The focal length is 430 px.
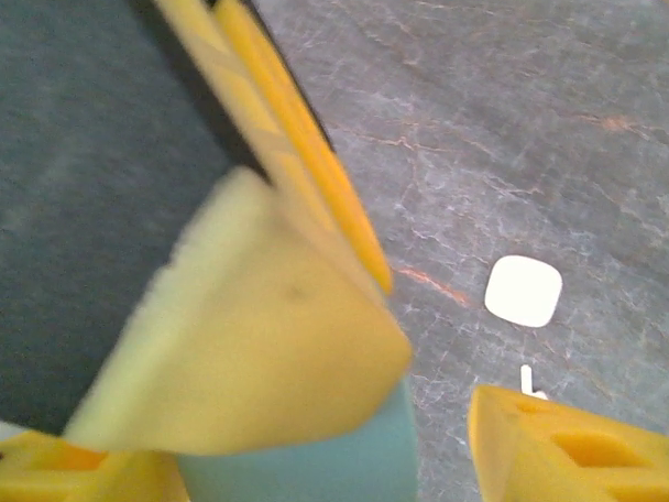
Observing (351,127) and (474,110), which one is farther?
(351,127)

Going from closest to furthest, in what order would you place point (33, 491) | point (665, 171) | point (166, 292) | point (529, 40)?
point (166, 292) < point (33, 491) < point (665, 171) < point (529, 40)

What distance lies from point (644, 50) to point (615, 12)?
3.6 centimetres

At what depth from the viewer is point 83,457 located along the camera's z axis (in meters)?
0.070

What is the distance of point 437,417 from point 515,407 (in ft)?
0.823

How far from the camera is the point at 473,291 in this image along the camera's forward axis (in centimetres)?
31.4

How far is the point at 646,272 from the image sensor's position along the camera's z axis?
11.42 inches

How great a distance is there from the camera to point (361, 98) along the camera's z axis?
13.92 inches

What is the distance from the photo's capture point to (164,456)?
0.075 m

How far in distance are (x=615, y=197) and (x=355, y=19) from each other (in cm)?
25.0

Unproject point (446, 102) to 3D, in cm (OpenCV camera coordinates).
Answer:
(8.8, -11.7, 33.7)

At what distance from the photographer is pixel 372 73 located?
0.354 m

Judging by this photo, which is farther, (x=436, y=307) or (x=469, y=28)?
(x=469, y=28)

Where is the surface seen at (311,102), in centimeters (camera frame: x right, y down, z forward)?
(-1.9, -12.6, 36.3)

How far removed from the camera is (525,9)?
0.332m

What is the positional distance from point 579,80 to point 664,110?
60mm

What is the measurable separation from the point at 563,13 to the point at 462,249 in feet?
0.653

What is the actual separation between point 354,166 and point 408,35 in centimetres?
11.9

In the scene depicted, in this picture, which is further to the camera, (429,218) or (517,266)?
(429,218)

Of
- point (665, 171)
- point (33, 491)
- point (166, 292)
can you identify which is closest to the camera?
point (166, 292)

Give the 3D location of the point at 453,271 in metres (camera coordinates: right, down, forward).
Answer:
(0.089, 0.015, 0.319)

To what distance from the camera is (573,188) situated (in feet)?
1.009

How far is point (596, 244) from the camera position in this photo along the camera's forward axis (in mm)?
299
